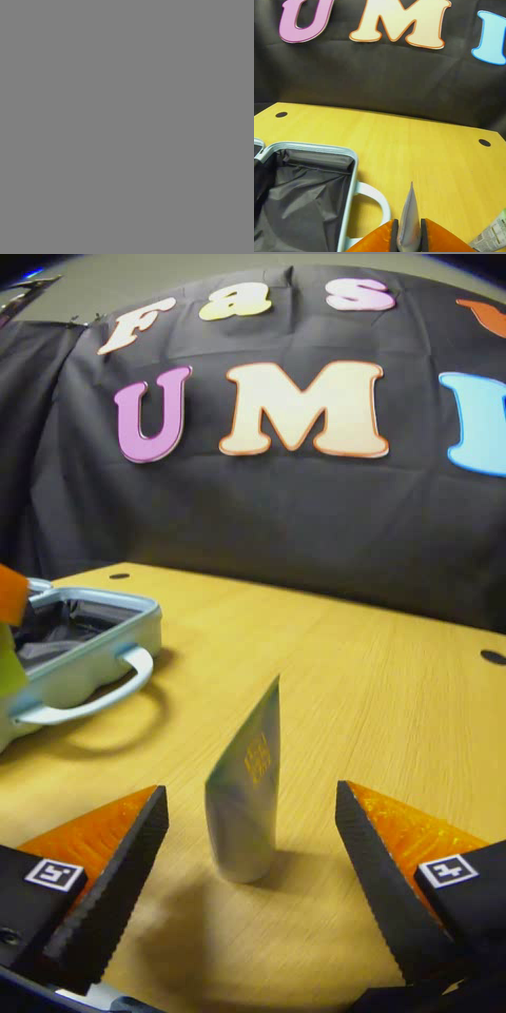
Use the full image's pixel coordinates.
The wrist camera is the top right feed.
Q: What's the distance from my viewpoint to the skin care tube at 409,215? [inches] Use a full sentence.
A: The skin care tube at 409,215 sits 4.2 in from the camera.
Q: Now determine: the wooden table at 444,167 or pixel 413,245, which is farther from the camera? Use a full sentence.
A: Of the two, the wooden table at 444,167 and pixel 413,245, the farther is the wooden table at 444,167.
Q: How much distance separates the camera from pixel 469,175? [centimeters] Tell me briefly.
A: Pixel 469,175 is at a depth of 41.9 cm.
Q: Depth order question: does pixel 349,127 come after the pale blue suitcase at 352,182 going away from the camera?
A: yes
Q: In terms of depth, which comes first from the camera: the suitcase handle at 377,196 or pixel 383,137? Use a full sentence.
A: Looking at the suitcase handle at 377,196 and pixel 383,137, the camera sits closer to the suitcase handle at 377,196.
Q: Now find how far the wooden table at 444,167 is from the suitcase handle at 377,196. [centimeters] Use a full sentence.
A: Measured point to point, the suitcase handle at 377,196 and the wooden table at 444,167 are 24.9 cm apart.
